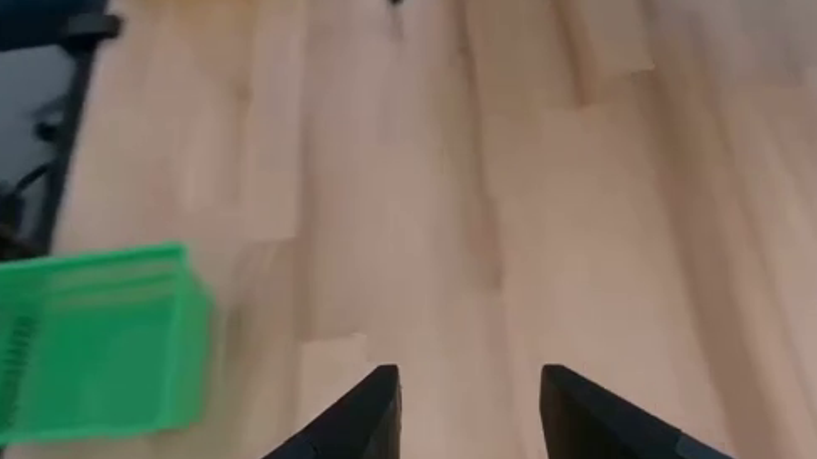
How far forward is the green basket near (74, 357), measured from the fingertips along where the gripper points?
Along the gripper's pointing direction, the green basket near (74, 357) lies ahead of the fingertips by 23.1 centimeters.
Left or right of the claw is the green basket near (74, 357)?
In this image, the green basket near (74, 357) sits on the gripper's left.
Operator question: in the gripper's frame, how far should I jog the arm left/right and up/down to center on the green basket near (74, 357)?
The alignment correction needed for the green basket near (74, 357) in gripper coordinates is 25.0 centimeters to the left and 11.5 centimeters down.
